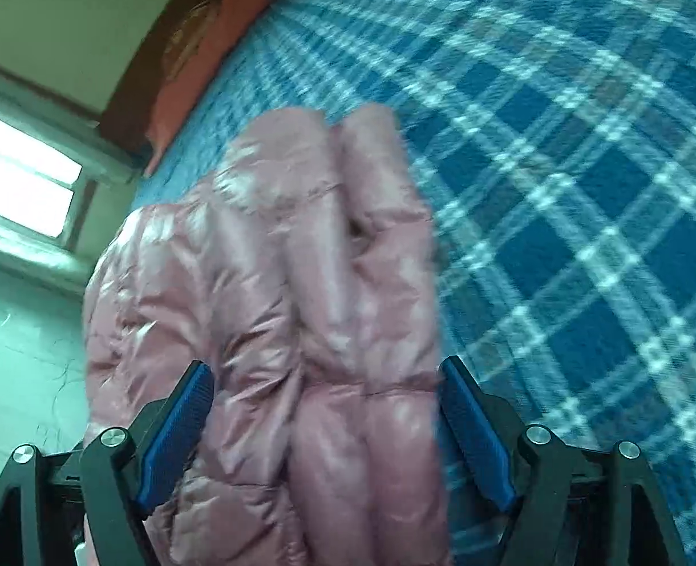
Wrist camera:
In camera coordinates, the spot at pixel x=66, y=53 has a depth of 1.2 metres.
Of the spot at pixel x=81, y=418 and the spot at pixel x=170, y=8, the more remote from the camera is the spot at pixel x=81, y=418.
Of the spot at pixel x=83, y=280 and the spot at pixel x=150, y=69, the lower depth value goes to the spot at pixel x=150, y=69.
